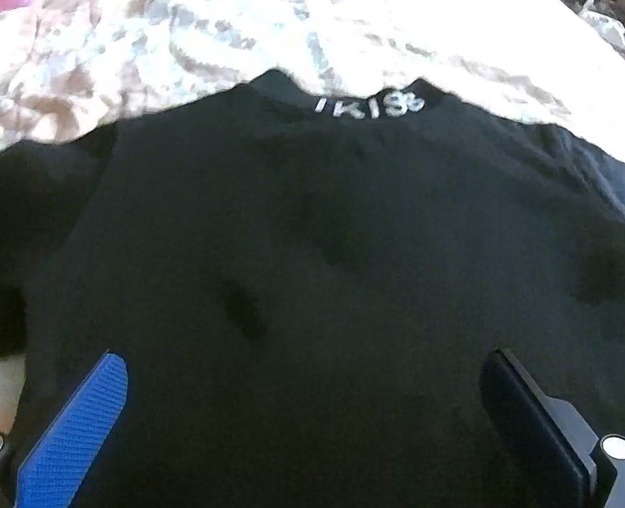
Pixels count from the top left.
Pixel (409,428) sits 17.8 cm from the camera.
Between pixel (526,182) and pixel (27,264), the greater distance from the camera belongs to pixel (526,182).
Checking pixel (567,484) against pixel (12,174), the farther from the camera turns out to be pixel (12,174).
The estimated depth of pixel (220,98) from the camera is 29.8 cm.
Seen from the camera, pixel (221,125) lies at a depth of 28.4 cm.
